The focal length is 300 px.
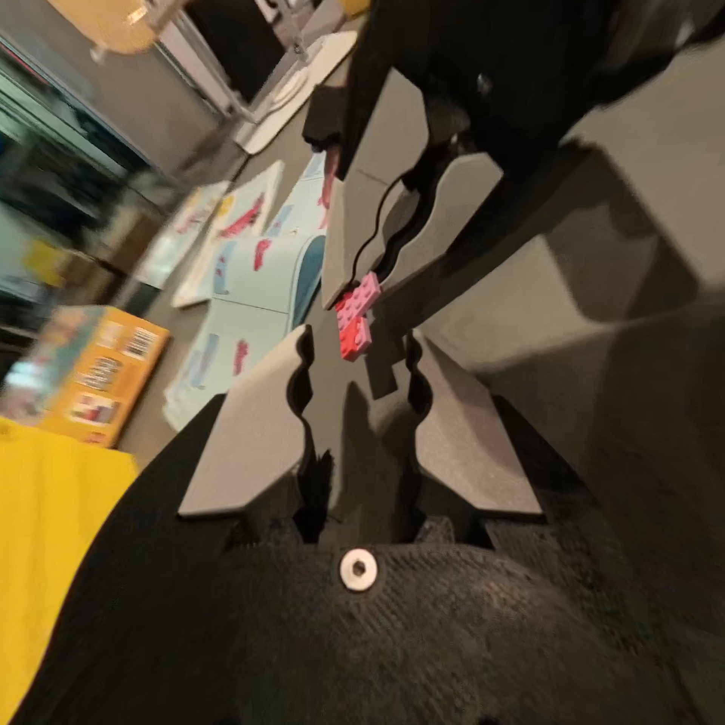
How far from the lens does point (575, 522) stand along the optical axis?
0.200ft

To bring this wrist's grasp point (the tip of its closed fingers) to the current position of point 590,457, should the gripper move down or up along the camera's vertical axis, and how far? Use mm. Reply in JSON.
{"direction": "down", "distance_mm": 53}

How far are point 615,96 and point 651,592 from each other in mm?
254

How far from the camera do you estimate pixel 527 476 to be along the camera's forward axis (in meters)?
0.070

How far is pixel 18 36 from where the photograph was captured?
2.516 metres

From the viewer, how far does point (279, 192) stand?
368 mm

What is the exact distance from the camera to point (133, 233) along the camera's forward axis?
229.8cm

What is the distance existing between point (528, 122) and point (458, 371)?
0.360 feet

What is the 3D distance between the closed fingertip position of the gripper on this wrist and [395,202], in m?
0.148

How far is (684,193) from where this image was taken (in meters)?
0.142

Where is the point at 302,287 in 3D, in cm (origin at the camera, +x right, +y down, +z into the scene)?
(-5.0, -6.2, 25.1)

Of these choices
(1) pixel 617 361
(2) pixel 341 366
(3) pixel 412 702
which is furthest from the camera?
(2) pixel 341 366

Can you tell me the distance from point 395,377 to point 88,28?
524 millimetres

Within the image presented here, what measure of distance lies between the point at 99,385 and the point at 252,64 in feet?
9.903

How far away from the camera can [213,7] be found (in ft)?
6.661

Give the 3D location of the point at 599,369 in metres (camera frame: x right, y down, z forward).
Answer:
(0.103, 0.003, 0.132)

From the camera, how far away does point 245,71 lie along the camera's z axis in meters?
2.261

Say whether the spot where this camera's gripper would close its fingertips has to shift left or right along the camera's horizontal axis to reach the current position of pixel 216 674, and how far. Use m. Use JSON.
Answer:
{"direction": "left", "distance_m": 0.019}

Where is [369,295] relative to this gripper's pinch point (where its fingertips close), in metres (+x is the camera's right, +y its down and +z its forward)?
(0.003, -0.017, -0.009)

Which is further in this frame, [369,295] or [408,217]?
[408,217]

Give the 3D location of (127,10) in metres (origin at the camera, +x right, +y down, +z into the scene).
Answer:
(-0.267, -0.399, 0.345)

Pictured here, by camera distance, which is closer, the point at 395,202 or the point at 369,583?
the point at 369,583

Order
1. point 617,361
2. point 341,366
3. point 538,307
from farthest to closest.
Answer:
point 341,366 > point 538,307 > point 617,361

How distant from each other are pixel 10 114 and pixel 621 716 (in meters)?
6.876

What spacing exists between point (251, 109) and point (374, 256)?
55.2 cm

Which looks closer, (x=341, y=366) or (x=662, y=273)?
(x=662, y=273)

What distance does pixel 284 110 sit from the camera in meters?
0.459
